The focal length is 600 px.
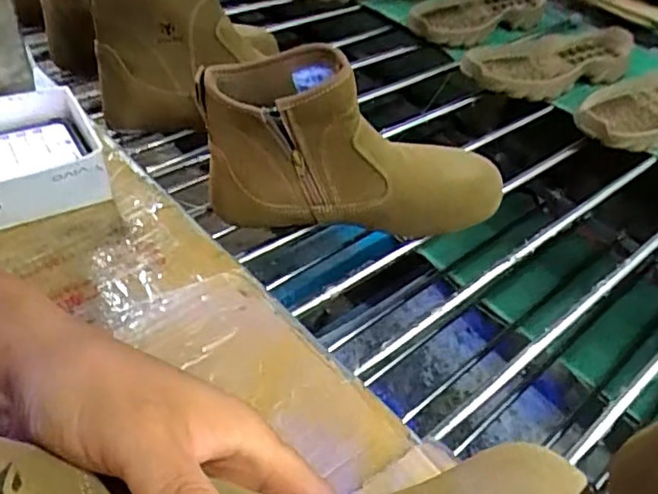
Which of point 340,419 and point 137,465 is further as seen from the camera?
point 340,419

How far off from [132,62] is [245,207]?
190mm

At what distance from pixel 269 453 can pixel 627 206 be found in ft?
3.124

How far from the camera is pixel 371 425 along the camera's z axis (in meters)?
0.356

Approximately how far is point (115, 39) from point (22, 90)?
94mm

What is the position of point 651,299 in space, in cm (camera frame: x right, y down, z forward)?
(55.5, 8.9, 102.4)

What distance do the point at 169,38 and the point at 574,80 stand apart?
1.696 feet

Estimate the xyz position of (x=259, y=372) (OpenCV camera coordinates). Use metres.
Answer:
(-0.044, 0.079, 0.375)

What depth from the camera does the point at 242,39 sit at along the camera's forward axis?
0.636 meters

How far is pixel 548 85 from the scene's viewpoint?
76.0cm

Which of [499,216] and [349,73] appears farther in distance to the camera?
[499,216]

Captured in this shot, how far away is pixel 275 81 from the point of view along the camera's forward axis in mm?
485

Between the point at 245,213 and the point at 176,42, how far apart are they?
0.167m

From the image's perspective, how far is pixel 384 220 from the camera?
515 millimetres

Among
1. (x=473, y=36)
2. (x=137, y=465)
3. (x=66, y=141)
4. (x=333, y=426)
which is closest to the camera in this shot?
(x=137, y=465)

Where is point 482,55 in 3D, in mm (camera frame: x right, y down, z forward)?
(203, -253, 785)

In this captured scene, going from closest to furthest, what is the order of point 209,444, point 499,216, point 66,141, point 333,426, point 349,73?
point 209,444 < point 333,426 < point 349,73 < point 66,141 < point 499,216

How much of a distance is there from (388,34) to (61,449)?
77.8 cm

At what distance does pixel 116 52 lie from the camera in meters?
0.541

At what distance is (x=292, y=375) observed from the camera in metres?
0.374

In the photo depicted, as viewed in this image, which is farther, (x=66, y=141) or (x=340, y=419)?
(x=66, y=141)

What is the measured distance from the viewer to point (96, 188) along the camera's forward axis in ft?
1.527

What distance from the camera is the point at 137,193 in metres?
0.491
